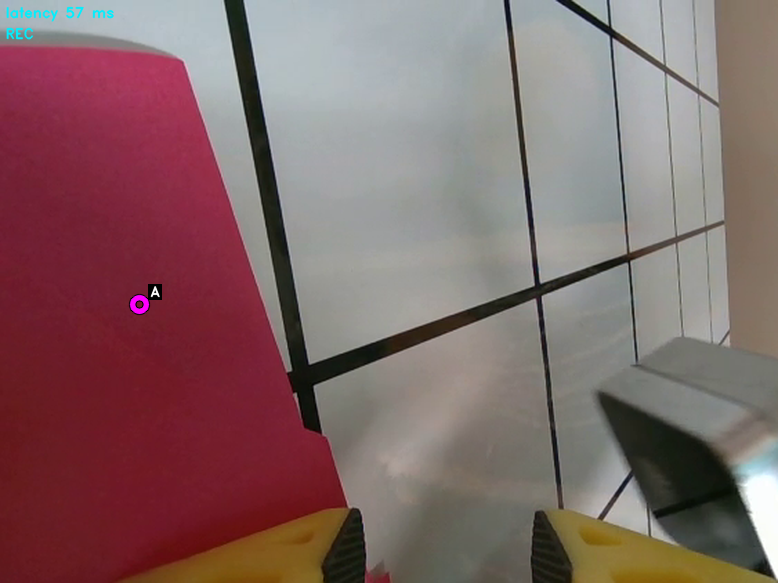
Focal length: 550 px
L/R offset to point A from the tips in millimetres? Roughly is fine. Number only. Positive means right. -43
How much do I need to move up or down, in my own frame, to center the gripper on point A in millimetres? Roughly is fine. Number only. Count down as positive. -43
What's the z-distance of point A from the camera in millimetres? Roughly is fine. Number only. 75
